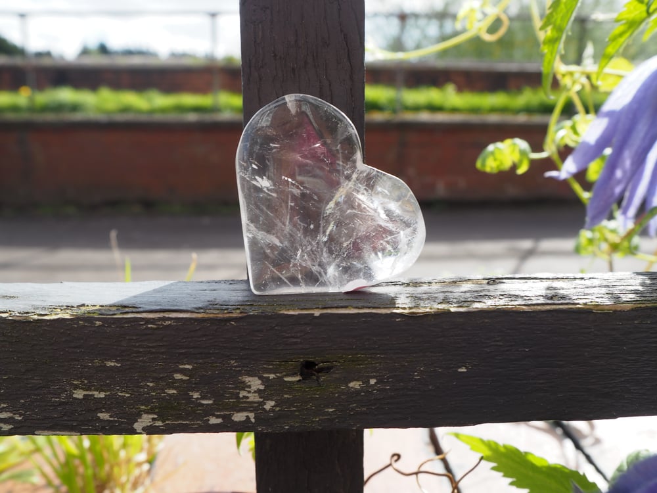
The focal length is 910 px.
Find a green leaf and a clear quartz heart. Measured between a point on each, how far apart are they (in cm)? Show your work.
Green leaf: at (505, 156), depth: about 33.8 cm
Clear quartz heart: at (318, 204), depth: about 22.9 cm
Difference across the image: about 7.2 cm
Depth difference = 33.8 - 22.9 = 10.9 cm
Distance = sqrt(difference across the image^2 + depth difference^2) = sqrt(7.2^2 + 10.9^2) = 13.1 cm
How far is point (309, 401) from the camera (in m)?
0.225
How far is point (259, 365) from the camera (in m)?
0.222
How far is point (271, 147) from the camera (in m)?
0.225
